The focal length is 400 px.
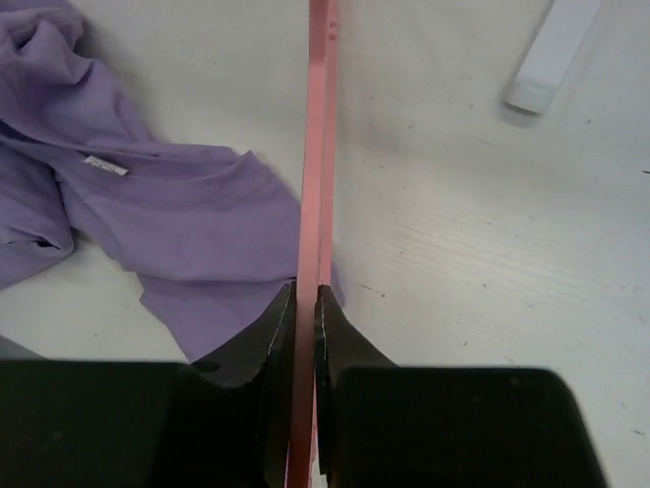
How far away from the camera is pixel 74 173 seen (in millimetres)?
309

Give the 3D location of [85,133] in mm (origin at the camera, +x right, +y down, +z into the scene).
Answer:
(-179, -87, 294)

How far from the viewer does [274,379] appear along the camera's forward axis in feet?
0.284

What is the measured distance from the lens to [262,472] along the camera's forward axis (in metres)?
0.075

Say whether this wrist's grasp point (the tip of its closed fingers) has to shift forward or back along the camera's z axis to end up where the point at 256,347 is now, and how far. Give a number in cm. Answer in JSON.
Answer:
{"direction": "back", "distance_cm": 6.2}

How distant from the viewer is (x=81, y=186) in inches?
12.14

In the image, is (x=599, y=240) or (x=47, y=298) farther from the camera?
(x=47, y=298)

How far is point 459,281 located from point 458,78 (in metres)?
0.155

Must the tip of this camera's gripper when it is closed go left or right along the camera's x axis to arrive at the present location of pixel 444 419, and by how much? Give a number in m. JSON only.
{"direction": "right", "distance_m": 0.016}

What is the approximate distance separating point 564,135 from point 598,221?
2.60 inches

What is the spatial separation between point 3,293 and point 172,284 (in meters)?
0.179

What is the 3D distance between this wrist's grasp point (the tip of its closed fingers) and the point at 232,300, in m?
0.169

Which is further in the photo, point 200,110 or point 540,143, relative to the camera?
point 200,110

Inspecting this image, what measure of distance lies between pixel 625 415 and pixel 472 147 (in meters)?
0.207

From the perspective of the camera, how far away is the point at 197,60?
0.350 m

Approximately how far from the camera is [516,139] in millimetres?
291

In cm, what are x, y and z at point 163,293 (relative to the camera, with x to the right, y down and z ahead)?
(-13.0, 3.5, 31.7)

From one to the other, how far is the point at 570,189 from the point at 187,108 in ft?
1.027

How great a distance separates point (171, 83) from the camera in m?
0.352

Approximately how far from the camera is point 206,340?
30.7cm

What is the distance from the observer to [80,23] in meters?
0.347

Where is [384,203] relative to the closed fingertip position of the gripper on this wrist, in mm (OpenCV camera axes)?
(51, -52, 155)

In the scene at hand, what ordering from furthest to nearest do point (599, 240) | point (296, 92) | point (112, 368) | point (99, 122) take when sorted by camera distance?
point (296, 92) → point (99, 122) → point (599, 240) → point (112, 368)

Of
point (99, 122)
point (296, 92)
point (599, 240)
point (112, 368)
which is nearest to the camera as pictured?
point (112, 368)

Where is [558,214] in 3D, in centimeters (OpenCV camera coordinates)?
(16.5, -2.6, 28.0)

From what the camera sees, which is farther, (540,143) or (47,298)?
(47,298)
